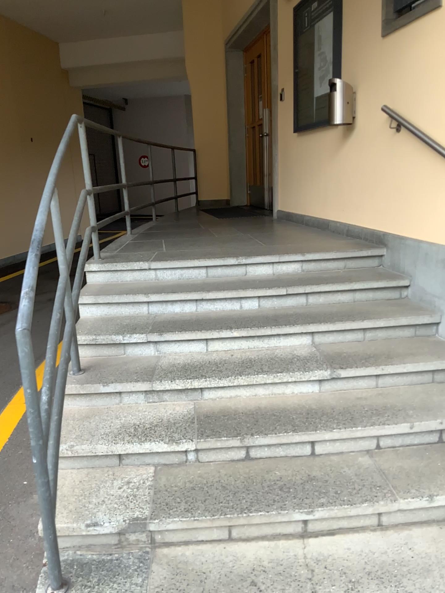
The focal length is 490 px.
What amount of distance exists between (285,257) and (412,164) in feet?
3.24

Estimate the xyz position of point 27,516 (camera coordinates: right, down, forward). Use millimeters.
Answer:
(-885, 1036, 2234)

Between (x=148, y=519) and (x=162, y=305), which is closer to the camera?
(x=148, y=519)

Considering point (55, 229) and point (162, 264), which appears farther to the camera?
point (162, 264)

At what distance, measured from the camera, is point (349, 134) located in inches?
149

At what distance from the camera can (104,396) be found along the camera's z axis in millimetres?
2490

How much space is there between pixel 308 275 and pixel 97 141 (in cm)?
170

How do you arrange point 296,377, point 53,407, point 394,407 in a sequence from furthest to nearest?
point 296,377, point 394,407, point 53,407

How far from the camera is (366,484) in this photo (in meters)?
2.02

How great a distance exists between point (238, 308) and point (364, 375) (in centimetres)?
83

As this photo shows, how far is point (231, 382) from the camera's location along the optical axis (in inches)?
100

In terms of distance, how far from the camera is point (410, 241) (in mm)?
3104

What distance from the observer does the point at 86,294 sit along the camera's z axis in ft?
10.2

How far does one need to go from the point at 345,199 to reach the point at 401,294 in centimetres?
118

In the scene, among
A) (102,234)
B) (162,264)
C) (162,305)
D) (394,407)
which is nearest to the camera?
(394,407)

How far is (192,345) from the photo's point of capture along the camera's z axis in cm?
274

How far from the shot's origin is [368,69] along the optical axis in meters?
3.39

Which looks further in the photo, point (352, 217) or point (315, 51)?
point (315, 51)

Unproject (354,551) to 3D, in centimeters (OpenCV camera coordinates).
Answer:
(51, 100, 186)

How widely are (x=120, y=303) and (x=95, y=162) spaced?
102cm

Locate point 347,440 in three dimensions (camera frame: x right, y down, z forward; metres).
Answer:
(0.58, 0.69, 2.24)

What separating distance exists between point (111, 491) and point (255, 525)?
607 millimetres

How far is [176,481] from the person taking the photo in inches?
82.0
